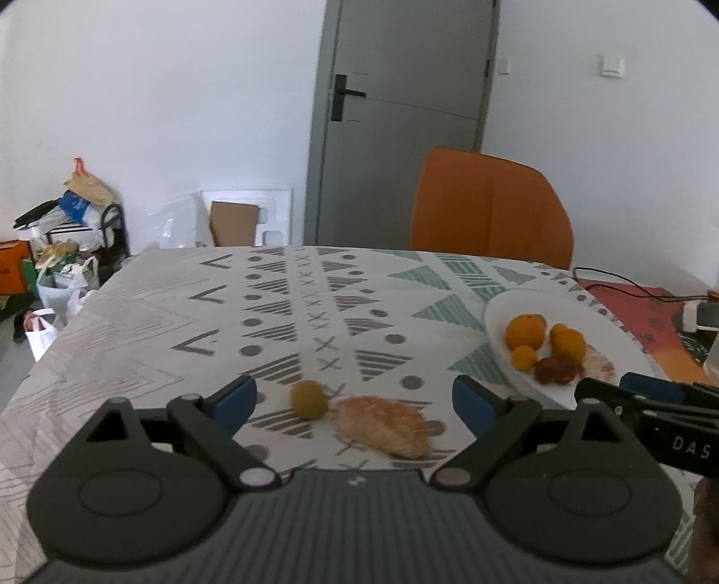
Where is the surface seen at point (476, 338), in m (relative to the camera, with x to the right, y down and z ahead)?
(0.119, 0.038, 0.318)

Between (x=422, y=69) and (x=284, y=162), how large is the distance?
823mm

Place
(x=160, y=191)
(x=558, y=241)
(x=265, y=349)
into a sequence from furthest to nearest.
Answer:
(x=160, y=191) → (x=558, y=241) → (x=265, y=349)

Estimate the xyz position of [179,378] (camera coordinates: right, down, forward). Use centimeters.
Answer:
(-13.7, 6.0, 22.8)

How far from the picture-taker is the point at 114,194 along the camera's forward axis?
53.16 inches

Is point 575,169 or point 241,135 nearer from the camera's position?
point 575,169

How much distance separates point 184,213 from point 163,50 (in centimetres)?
85.5

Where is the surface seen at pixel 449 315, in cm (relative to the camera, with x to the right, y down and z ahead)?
(9.9, 1.6, 35.0)

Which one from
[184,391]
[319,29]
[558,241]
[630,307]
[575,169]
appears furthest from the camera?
[319,29]

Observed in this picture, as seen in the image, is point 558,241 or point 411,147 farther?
point 411,147

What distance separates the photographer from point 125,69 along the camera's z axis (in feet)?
3.398

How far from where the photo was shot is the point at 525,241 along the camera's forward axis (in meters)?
0.767

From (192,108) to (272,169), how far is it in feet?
1.703

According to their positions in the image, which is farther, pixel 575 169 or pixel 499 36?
pixel 499 36

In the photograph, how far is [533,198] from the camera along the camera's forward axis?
0.748 m

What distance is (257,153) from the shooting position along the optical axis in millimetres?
1430

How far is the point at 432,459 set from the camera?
7.91 inches

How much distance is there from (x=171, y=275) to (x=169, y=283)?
0.066 feet

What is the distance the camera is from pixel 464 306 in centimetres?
36.9

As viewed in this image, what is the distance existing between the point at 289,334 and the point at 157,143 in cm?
157.0

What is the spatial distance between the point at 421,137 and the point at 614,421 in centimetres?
167.9

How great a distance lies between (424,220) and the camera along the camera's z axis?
2.164 feet

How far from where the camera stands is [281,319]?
0.311 meters
